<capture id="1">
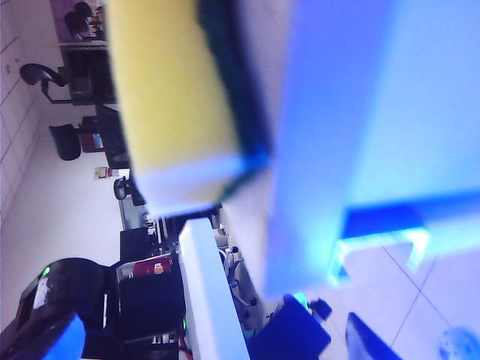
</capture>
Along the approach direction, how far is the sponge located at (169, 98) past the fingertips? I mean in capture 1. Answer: 1.6cm
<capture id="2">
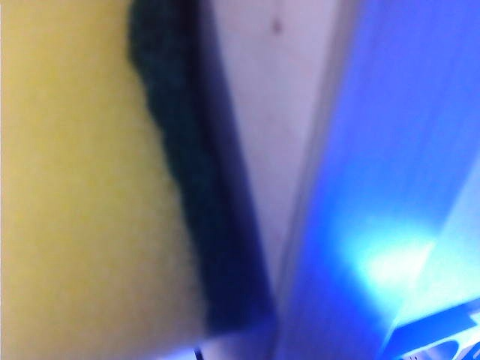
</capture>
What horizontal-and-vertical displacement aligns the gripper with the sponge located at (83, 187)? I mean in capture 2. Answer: Left: 3.5cm, up: 3.1cm
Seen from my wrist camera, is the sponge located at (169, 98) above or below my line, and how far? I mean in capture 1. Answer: Up: 5.6cm
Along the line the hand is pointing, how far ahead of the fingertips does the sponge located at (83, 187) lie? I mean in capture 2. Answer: 1.5cm
